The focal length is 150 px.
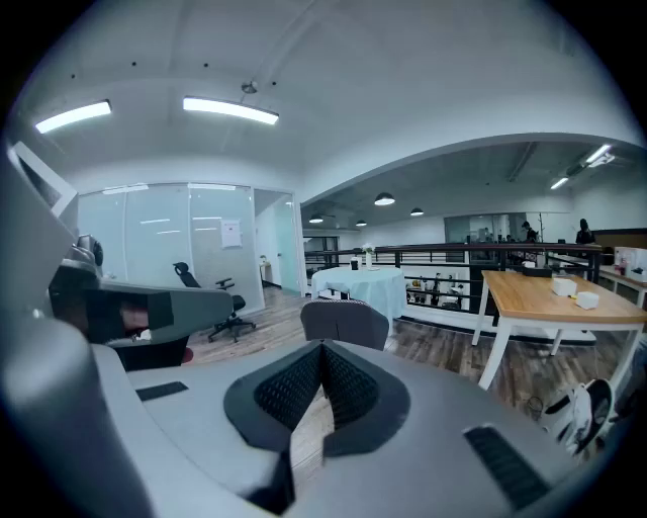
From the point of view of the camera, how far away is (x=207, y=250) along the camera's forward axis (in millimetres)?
2110

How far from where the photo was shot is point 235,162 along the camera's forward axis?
7.456ft

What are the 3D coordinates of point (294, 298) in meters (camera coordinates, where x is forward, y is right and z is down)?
(3.300, -0.651, 0.769)

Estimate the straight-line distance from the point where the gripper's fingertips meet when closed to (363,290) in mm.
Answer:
1166

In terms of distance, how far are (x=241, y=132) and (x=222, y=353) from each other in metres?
3.69

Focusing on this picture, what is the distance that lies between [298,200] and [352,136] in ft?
5.65

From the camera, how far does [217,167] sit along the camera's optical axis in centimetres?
207.9

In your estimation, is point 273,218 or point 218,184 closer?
point 218,184

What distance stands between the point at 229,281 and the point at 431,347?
296.1 cm

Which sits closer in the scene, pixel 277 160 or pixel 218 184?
pixel 218 184

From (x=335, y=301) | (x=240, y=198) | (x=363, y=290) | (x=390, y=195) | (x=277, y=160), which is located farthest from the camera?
(x=390, y=195)

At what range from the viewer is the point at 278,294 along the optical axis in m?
3.69

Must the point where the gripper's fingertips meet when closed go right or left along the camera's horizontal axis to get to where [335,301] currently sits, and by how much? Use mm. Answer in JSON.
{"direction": "right", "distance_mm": 53}

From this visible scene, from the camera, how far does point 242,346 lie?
1556 millimetres

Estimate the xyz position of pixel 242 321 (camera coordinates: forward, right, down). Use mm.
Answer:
(2206, -1323, 918)

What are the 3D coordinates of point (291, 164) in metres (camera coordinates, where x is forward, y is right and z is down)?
(3.041, -0.731, -2.265)

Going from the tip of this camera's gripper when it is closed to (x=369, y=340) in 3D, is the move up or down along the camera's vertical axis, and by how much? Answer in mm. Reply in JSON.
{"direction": "down", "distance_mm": 280}

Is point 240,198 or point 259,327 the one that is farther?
point 240,198

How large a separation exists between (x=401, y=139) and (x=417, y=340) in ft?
8.14

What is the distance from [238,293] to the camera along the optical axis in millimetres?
2448

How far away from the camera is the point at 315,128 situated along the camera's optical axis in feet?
7.89

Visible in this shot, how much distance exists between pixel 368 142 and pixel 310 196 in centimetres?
155.9

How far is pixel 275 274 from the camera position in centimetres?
436.9

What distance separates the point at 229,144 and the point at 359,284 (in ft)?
10.89

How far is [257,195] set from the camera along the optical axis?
2939mm

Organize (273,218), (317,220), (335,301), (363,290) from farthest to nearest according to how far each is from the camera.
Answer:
1. (317,220)
2. (273,218)
3. (363,290)
4. (335,301)

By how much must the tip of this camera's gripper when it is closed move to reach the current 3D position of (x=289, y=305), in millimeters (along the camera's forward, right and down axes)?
(2835, -678, 758)
